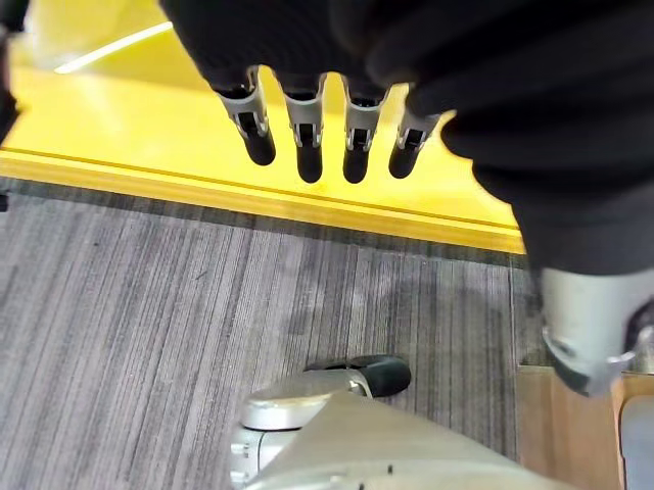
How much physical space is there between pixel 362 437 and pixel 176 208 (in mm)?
619

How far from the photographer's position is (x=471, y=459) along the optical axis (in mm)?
135

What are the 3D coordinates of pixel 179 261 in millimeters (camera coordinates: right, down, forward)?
(-303, -8, 627)

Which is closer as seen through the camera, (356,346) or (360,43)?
(360,43)

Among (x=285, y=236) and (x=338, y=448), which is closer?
(x=338, y=448)

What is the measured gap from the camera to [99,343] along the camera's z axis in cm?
58.7

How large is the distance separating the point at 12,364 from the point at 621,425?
0.948 m

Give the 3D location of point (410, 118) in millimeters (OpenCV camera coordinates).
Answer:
(39, -75, 161)

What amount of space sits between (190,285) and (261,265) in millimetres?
139

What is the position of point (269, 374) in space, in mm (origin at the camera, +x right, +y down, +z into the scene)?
(-119, 202, 594)

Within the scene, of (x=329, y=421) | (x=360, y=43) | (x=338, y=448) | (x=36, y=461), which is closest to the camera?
(x=360, y=43)

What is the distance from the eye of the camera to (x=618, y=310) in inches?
3.43

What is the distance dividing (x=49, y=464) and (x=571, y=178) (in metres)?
0.801

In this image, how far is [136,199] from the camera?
2.122 ft

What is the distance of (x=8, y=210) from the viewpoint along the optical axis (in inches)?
24.55

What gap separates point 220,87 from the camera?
11.5 cm

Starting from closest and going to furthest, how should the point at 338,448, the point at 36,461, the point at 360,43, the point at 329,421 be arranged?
1. the point at 360,43
2. the point at 338,448
3. the point at 329,421
4. the point at 36,461

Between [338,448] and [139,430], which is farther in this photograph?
[139,430]

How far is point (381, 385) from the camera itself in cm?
55.7

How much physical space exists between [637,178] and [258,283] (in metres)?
0.606

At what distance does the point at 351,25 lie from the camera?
0.067m

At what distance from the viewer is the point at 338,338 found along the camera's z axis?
2.013ft

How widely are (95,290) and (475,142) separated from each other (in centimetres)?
72.1
